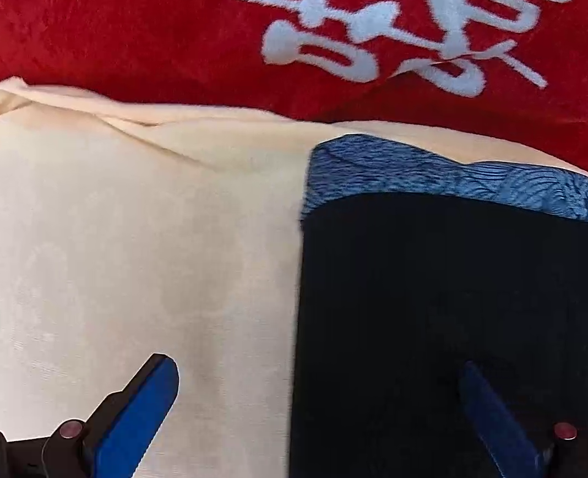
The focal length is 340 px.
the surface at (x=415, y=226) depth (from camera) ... 12.8 centimeters
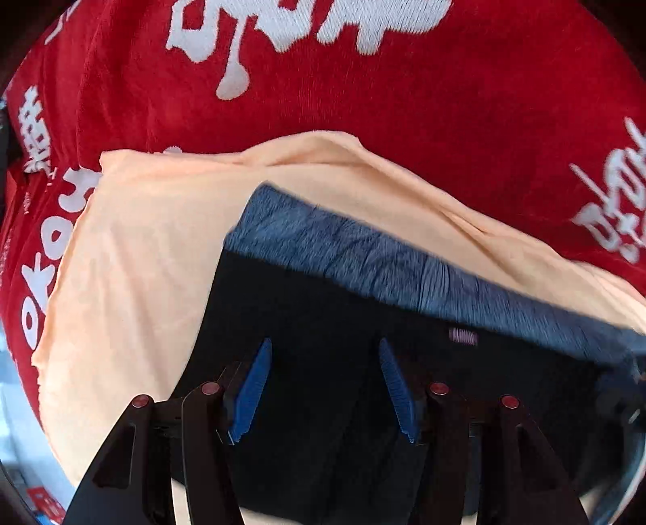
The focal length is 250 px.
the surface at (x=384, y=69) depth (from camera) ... 10.4 centimeters
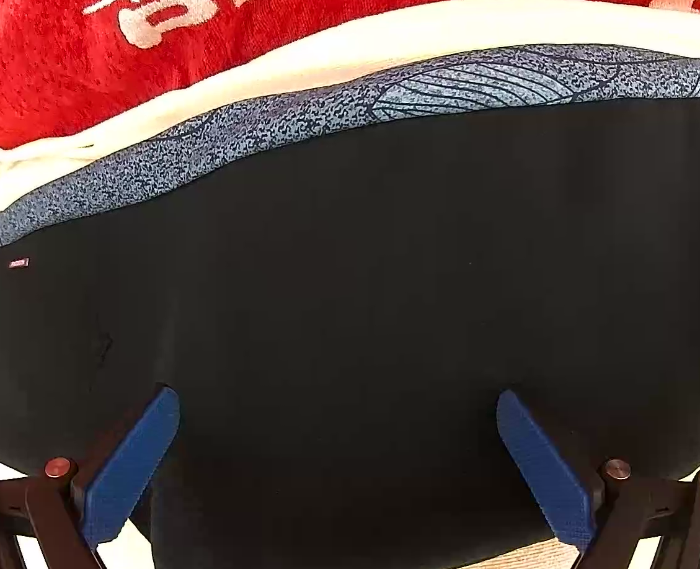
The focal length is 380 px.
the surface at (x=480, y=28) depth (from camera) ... 15.0 centimeters
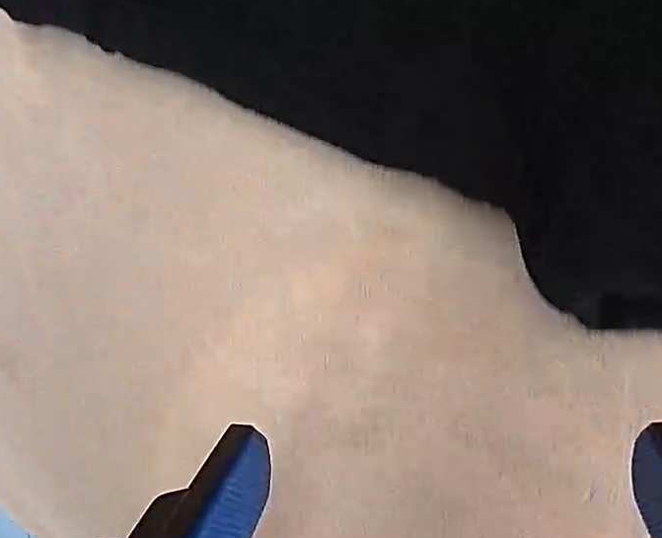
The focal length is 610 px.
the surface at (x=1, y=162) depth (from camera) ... 26.3 centimeters
